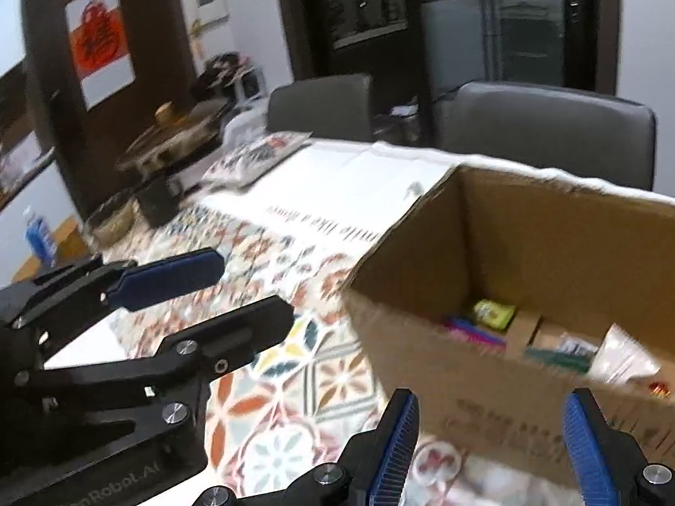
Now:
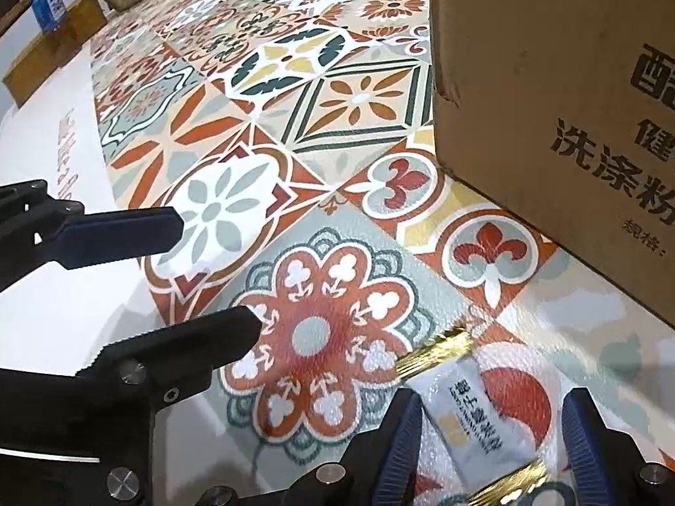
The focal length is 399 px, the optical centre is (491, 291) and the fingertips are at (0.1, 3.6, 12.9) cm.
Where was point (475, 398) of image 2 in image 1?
out of view
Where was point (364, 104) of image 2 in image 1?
[346, 383]
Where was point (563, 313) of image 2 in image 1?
[480, 486]
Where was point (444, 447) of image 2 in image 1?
out of view
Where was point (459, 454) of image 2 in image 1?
out of view
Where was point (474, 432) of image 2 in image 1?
out of view
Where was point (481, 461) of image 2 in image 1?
out of view
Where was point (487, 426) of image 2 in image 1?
out of view
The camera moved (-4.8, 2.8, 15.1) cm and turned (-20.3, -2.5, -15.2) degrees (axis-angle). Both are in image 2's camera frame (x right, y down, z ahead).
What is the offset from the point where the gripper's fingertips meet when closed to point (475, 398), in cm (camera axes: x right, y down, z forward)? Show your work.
Same point in image 1: out of view, so can't triangulate
Depth by eye ≈ 11.8 cm
Right of the camera = (x - centre x) × depth / focal length = (475 - 491) × 11.8 / 399 = -0.5 cm
Down from the camera = (y - centre y) × depth / focal length = (398 - 291) × 11.8 / 399 = 3.2 cm
From the fingertips = (right, down, depth) - fingertips = (-0.5, 3.2, 11.8) - (0.1, 3.6, 12.9) = (-0.6, -0.4, -1.1) cm
If I closed now, would that point be between the fingertips? yes
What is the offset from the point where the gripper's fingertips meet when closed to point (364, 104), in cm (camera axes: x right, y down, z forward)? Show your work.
Same point in image 1: (346, 383)
Lens distortion: too large to triangulate
Depth by eye ≈ 18.9 cm
Right of the camera ≈ -6.8 cm
Down from the camera ≈ -10.0 cm
From the fingertips = (right, down, depth) - fingertips = (-6.8, -10.0, 18.9) - (0.1, 3.6, 12.9) = (-6.9, -13.6, 6.0) cm
If I closed now, would that point be between the fingertips? no
